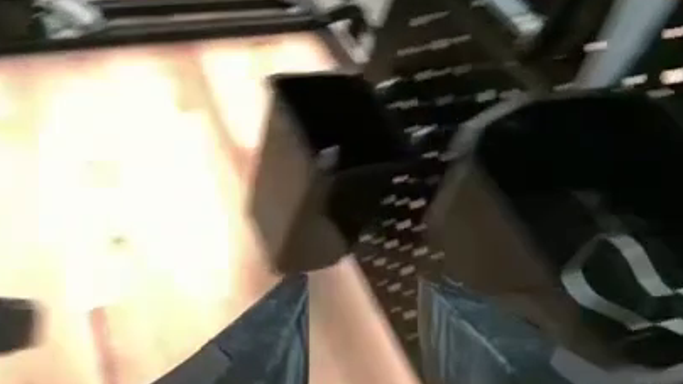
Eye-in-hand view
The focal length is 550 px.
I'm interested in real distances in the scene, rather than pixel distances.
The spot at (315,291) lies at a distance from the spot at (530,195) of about 12 inches.
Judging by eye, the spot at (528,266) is 7 inches from the camera.
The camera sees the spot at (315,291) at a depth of 19 inches.
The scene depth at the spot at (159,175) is 21 inches.
